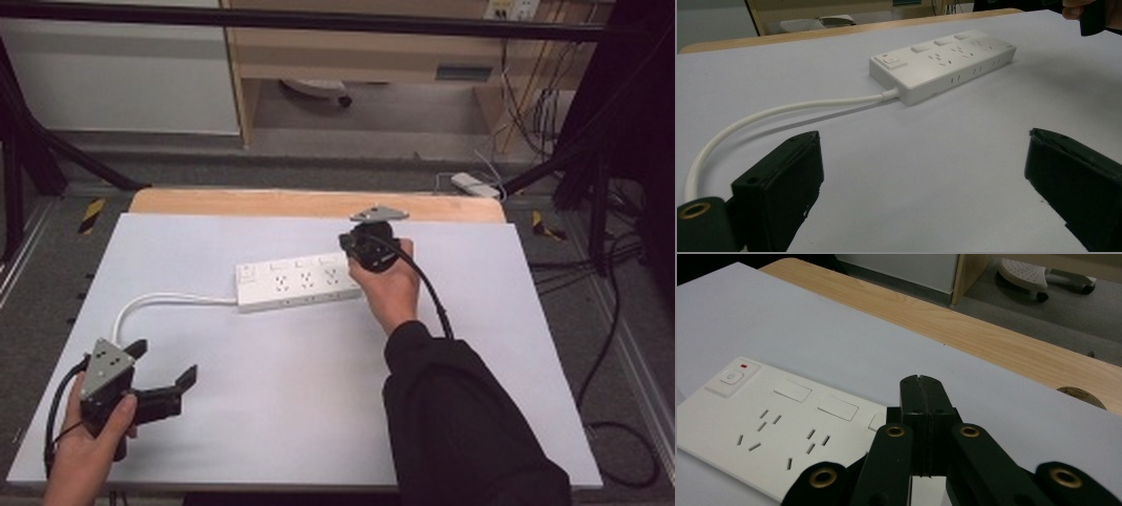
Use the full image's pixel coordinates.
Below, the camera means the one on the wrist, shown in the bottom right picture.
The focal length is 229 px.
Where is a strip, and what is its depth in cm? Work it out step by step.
Location: (772, 427)
Edge pixels: (755, 487), (794, 375)
Apparent span = √((794 − 755)² + (487 − 375)²) = 119 px
Actual span ≈ 8.9 cm
Distance from the camera = focal length × actual span ÷ apparent span = 229 × 8.9 ÷ 119 = 17.1 cm
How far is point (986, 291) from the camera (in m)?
1.540
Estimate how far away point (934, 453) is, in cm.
7.9
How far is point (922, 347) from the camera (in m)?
0.258
